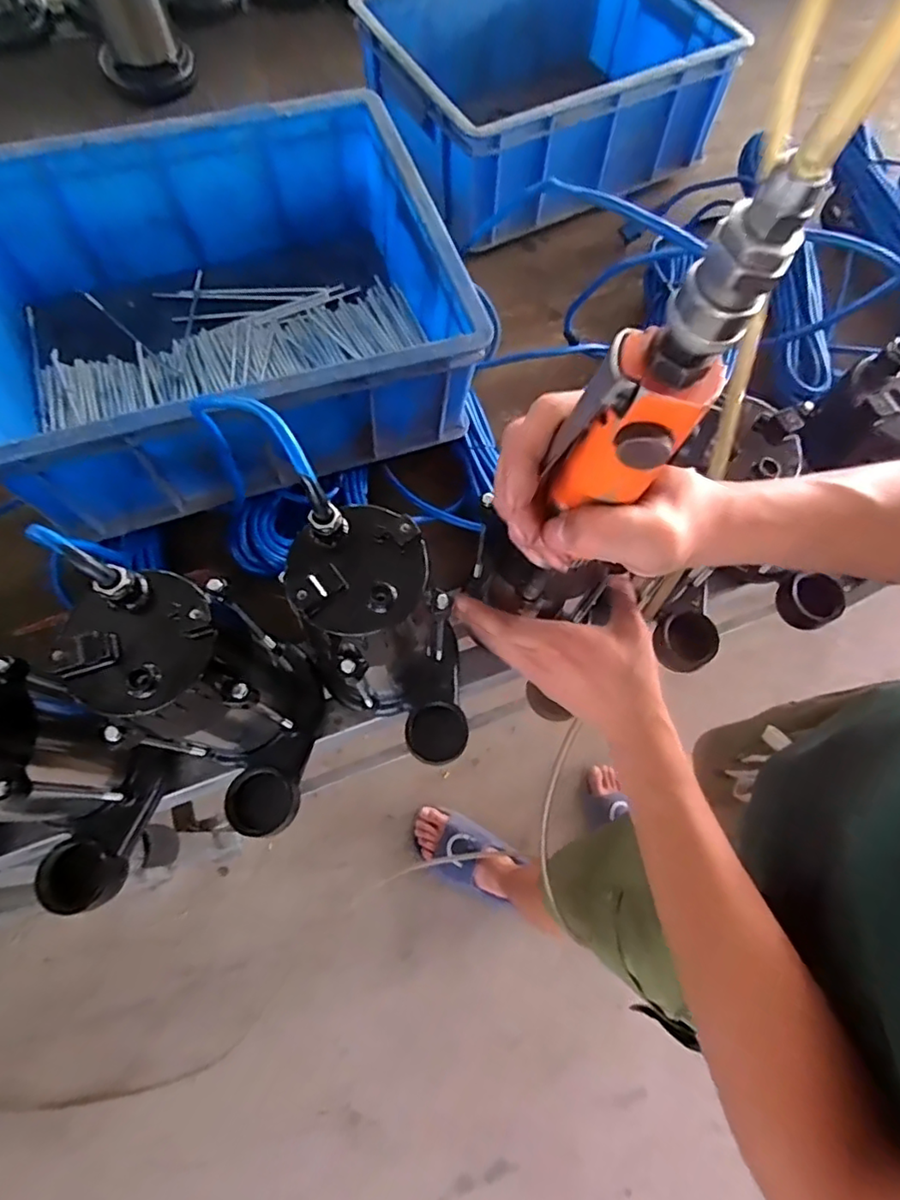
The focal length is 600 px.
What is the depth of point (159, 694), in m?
0.369
